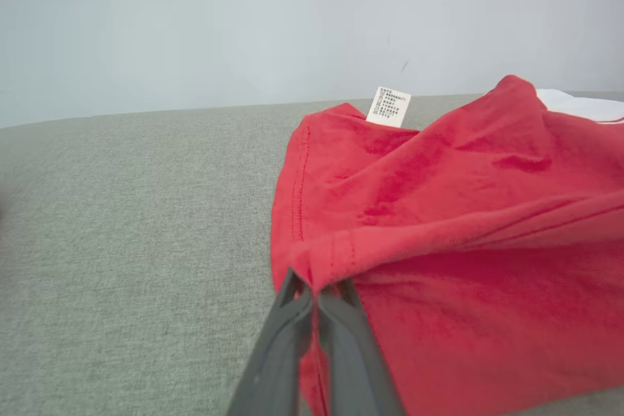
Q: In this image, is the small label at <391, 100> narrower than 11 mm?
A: No
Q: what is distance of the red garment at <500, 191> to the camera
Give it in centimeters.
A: 21.2 cm
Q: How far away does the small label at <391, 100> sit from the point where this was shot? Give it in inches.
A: 9.7 in
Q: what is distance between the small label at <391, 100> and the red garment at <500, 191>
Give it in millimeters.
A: 103 mm
